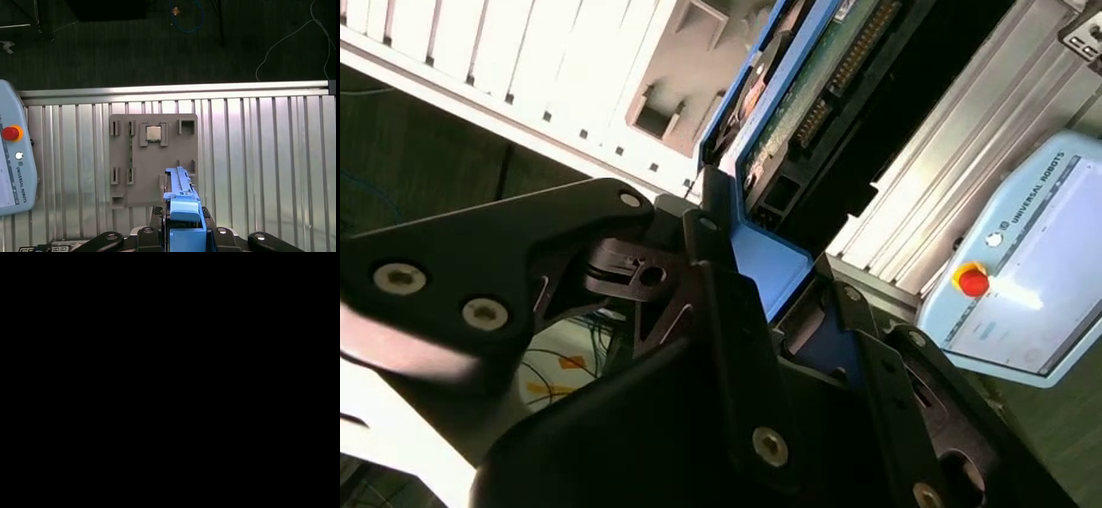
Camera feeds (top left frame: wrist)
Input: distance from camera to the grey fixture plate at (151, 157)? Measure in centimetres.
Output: 48.7cm
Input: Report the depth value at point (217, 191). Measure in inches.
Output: 19.6in
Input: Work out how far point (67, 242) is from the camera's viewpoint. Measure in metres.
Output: 0.465m
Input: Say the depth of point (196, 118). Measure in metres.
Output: 0.491m
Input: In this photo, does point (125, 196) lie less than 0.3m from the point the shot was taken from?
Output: no
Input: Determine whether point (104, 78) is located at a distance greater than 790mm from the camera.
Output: yes
